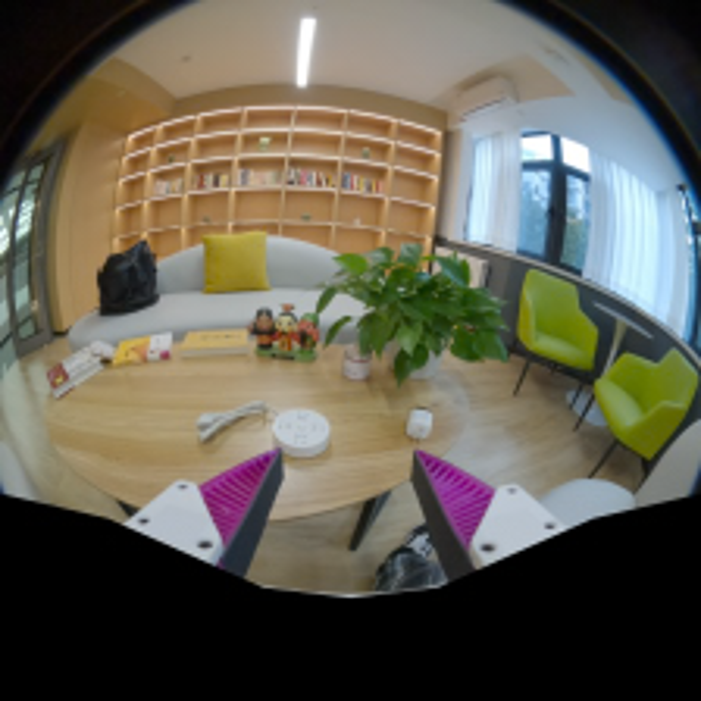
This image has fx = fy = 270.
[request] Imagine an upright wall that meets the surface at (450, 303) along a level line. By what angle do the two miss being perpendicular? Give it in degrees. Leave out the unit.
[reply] 38
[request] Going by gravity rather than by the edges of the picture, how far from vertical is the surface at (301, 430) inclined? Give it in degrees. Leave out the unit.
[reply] 89
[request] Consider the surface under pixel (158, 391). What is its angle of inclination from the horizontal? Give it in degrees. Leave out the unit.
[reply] 0
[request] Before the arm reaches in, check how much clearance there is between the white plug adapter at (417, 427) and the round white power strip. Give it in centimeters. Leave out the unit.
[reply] 14
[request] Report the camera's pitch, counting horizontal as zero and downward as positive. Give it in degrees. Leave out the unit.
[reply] 25
